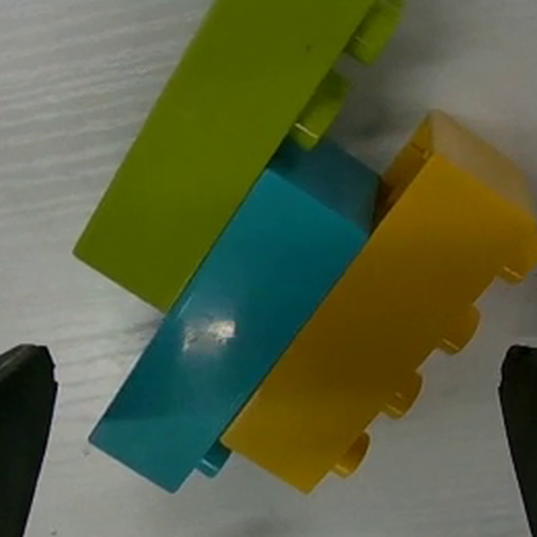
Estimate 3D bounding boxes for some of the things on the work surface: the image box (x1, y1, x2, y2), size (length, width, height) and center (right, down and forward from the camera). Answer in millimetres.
1. blue toy block: [88, 140, 379, 492]; [64, 22, 31]; [-5, 6, 148] mm

